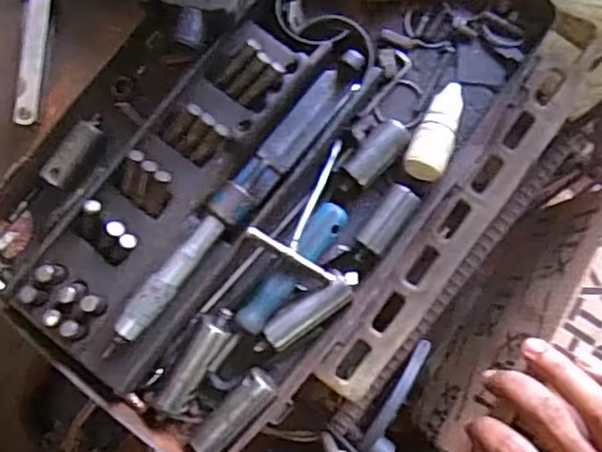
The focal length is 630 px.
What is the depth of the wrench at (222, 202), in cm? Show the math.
Edge pixels: (365, 60), (103, 355)
True size across the view ≈ 23.0 cm
Size in pixels = √((365 − 103)² + (355 − 60)²) = 395 px
Distance from the camera = focal length × true size / size in pixels = 630 × 23.0 / 395 = 36.7 cm
